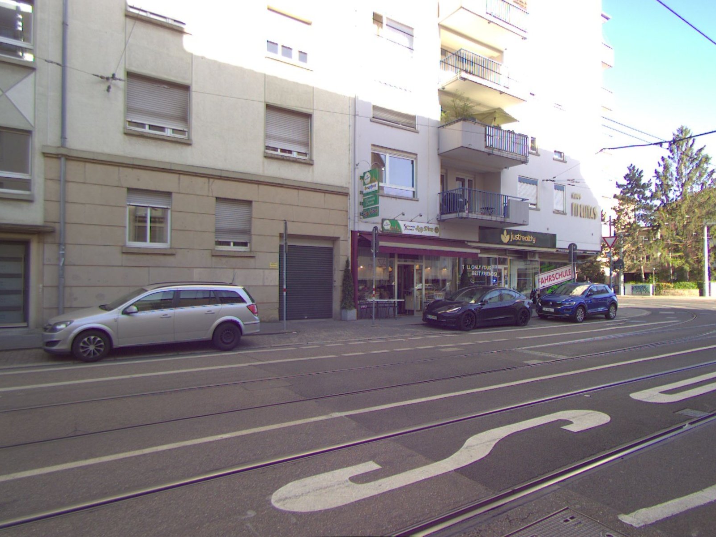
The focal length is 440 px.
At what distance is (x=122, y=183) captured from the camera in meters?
12.7

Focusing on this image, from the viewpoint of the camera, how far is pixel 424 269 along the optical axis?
1982 cm

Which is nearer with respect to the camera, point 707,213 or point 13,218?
point 13,218

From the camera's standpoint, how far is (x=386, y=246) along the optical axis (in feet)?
54.5

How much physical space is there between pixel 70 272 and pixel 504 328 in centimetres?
1279

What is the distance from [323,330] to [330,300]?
362 centimetres

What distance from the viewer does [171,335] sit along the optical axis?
9.71 metres

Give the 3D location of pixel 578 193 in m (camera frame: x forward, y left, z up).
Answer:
(24.92, -12.59, 4.09)

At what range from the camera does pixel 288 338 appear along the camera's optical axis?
1155cm

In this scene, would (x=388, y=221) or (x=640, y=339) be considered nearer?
(x=640, y=339)

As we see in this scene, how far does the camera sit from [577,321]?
16.1 meters

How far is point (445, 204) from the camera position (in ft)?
65.3

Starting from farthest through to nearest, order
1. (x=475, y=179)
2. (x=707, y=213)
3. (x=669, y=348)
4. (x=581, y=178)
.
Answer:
(x=707, y=213)
(x=581, y=178)
(x=475, y=179)
(x=669, y=348)

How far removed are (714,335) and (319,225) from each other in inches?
479

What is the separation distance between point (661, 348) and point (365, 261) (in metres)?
10.9

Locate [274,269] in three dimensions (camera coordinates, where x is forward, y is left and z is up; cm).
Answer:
(1505, 286, -4)

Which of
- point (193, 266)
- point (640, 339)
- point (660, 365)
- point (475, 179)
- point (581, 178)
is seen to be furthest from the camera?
point (581, 178)

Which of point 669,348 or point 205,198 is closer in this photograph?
point 669,348

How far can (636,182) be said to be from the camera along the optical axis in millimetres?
56545

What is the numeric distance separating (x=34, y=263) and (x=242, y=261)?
214 inches

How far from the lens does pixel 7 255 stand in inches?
460

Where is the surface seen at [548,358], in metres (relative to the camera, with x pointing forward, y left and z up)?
(8.17, -3.57, -1.61)

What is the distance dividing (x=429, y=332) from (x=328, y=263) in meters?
5.27
